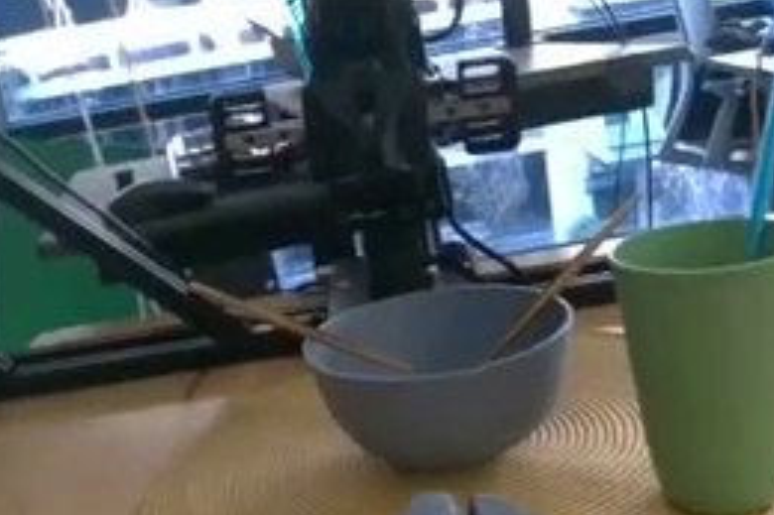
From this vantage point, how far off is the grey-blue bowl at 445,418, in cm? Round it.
Roughly 48 centimetres from the viewpoint.
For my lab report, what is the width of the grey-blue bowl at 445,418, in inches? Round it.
I'd say 5 inches.
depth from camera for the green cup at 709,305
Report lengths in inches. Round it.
Maybe 15 inches.
